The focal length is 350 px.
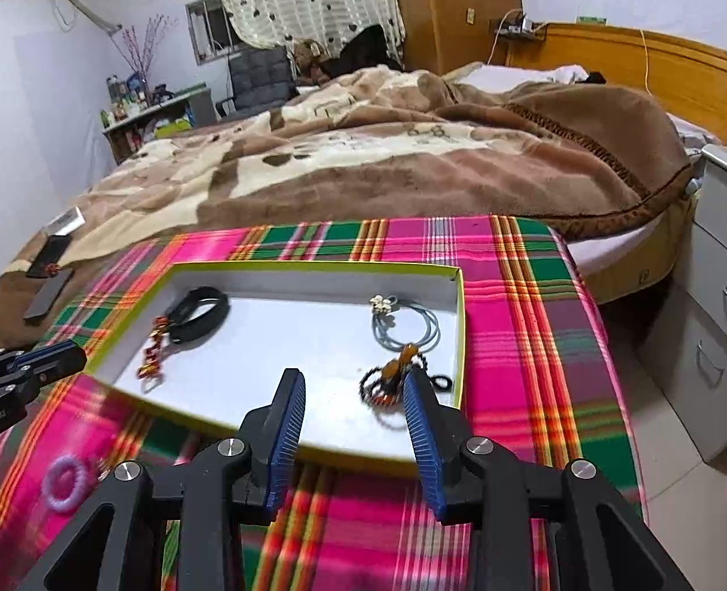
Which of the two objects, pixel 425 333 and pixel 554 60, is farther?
pixel 554 60

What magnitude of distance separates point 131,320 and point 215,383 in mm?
117

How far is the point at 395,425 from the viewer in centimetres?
20.1

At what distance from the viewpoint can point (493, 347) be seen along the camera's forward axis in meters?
0.237

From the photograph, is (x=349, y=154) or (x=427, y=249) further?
(x=349, y=154)

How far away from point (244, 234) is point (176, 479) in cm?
38.7

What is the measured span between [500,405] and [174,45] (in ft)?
9.796

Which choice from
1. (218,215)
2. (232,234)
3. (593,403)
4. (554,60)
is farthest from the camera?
(554,60)

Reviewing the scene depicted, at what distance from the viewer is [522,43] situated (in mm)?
1377

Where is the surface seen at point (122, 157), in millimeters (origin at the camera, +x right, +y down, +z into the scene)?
(-1757, -1011, 1989)

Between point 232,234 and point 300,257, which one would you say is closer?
point 300,257

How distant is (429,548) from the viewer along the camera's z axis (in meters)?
0.142

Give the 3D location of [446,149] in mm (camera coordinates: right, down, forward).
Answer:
(188, -329, 733)

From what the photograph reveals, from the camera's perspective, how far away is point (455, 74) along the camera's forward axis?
156.0 cm

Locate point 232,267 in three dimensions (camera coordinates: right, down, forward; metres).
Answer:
(-0.121, -0.026, 0.311)

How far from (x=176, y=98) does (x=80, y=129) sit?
2.337 feet

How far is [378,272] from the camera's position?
0.914 feet

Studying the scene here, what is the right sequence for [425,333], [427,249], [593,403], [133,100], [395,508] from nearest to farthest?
1. [395,508]
2. [593,403]
3. [425,333]
4. [427,249]
5. [133,100]

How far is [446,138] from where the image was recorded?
80.2 cm

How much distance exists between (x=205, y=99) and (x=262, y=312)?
2.510m

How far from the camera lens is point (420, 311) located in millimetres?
272

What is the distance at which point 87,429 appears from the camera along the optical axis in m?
0.211

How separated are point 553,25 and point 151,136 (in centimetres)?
254.9
